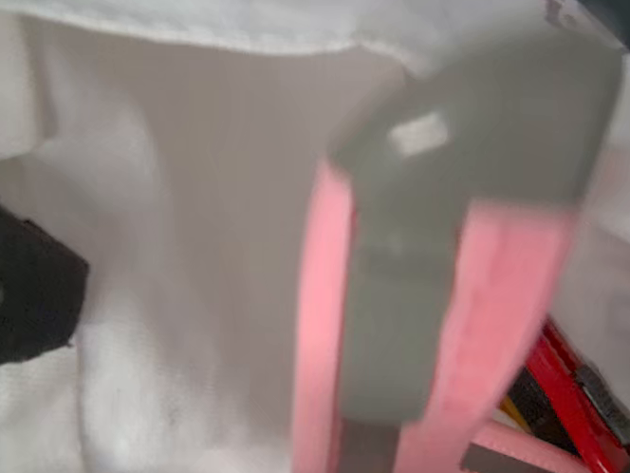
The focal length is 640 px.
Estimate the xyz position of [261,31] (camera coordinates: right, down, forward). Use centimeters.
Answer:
(-0.8, -2.8, 9.6)

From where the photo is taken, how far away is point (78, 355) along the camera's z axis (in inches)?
5.38

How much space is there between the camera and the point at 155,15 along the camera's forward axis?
0.095m

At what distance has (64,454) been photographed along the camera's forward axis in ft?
0.455

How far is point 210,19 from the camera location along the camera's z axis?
3.78 inches

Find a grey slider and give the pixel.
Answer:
[383, 385]

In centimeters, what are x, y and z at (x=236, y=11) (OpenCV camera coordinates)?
(-1.2, -3.1, 9.7)

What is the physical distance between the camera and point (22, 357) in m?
0.115

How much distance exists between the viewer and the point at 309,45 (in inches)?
3.78

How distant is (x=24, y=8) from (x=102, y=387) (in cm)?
7.9

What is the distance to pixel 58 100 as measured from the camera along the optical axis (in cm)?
11.6

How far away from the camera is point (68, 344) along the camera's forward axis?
0.133 meters
